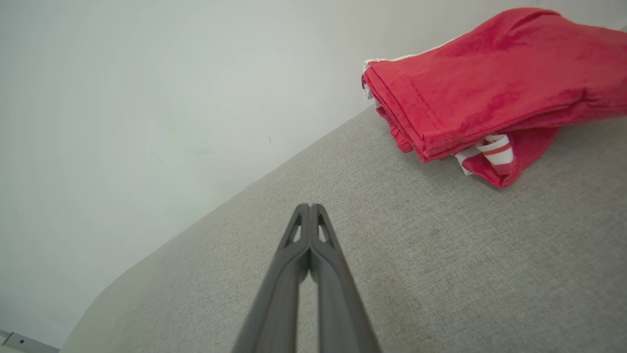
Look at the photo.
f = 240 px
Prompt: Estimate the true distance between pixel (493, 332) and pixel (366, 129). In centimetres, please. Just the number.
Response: 24

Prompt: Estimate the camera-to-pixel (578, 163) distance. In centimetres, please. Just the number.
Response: 15

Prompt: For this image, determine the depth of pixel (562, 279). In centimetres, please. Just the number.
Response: 12

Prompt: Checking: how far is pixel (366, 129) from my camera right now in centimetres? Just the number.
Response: 32

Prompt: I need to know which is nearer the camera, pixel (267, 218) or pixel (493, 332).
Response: pixel (493, 332)

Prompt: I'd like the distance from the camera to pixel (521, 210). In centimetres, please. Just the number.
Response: 15

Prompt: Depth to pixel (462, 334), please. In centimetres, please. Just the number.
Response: 13

